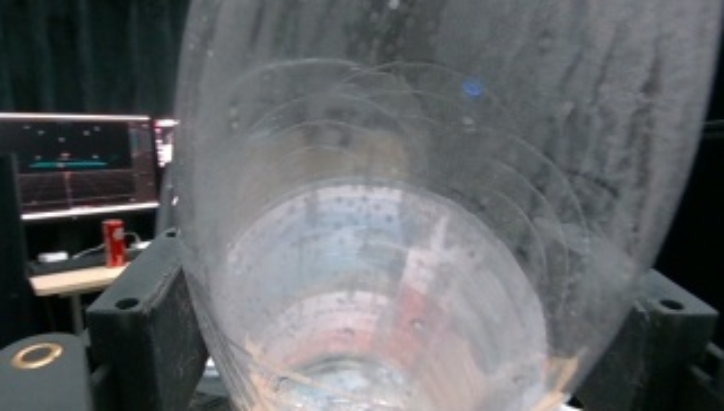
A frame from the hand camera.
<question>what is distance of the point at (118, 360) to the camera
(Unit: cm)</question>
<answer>6.8 cm</answer>
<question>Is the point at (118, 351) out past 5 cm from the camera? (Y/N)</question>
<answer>Y</answer>
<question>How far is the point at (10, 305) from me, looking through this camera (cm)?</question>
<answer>118.4 cm</answer>
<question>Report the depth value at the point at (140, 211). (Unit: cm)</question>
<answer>150.7 cm</answer>
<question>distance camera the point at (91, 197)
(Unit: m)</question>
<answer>1.417 m</answer>
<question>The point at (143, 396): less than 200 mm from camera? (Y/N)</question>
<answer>Y</answer>
